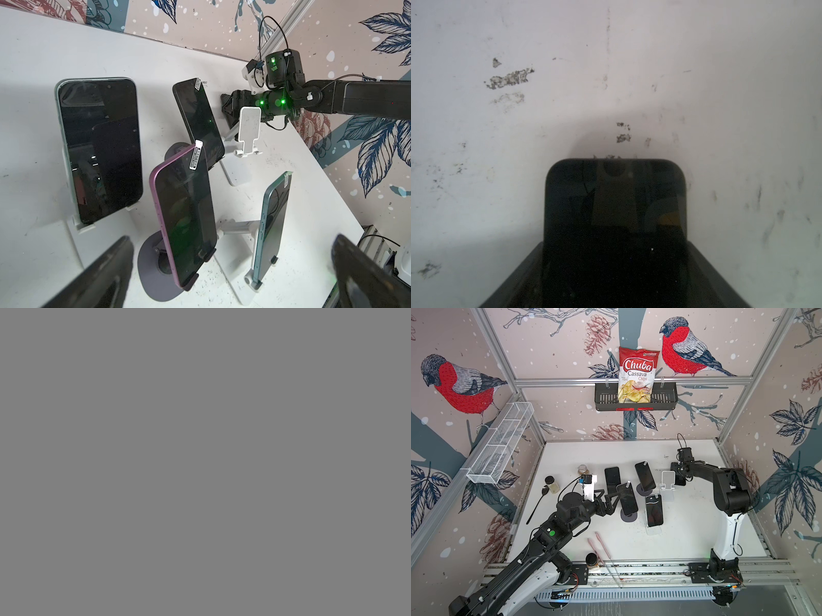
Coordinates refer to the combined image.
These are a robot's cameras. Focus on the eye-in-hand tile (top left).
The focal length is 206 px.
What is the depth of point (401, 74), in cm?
59.4
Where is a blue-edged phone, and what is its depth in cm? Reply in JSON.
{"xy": [272, 217], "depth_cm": 27.8}
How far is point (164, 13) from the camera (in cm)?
59.3
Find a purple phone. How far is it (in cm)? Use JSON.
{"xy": [186, 220], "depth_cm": 22.2}
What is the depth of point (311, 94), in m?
0.380
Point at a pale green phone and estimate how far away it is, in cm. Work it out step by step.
Pixel: (99, 151)
Edge pixels: (94, 79), (104, 217)
Apparent size = sqrt((104 - 94)^2 + (217 - 79)^2) = 138 px
Physical size ≈ 14.2 cm
Depth = focal length * physical size / apparent size = 206 * 14.2 / 138 = 21.2 cm
